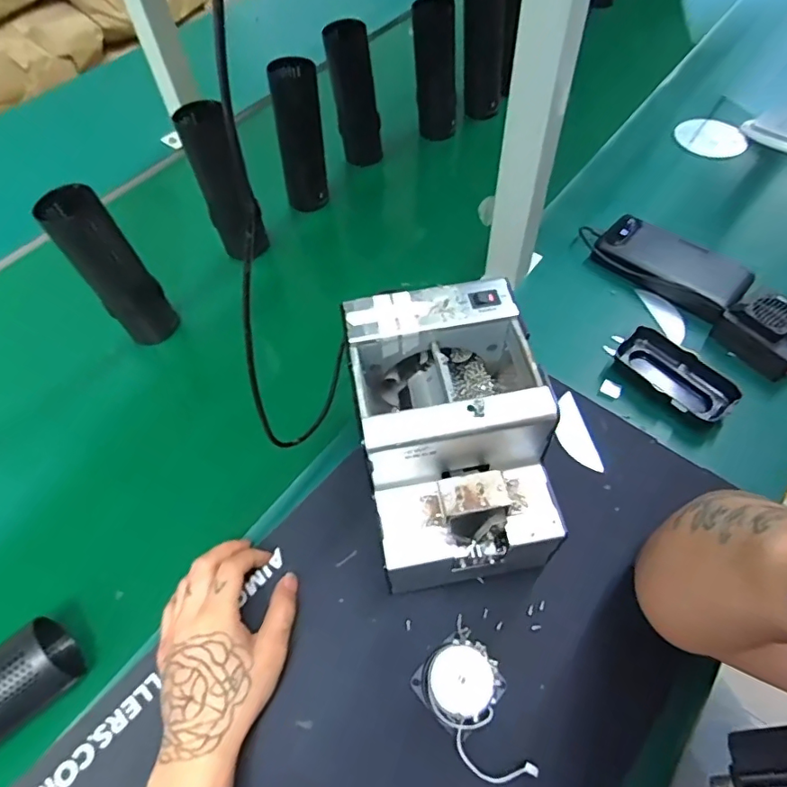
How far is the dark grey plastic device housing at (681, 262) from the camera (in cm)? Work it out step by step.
Opposite edges: (605, 231), (739, 301)
Real size: about 16.7 cm
Size in pixels = sqrt((739 - 605)^2 + (301 - 231)^2) = 151 px
Focal length: about 520 px
Distance = focal length * real size / size in pixels = 520 * 16.7 / 151 = 57.5 cm
